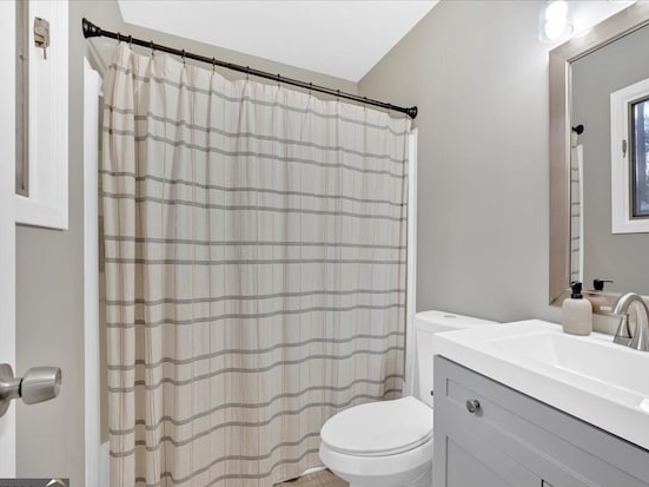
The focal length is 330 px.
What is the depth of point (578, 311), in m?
1.115
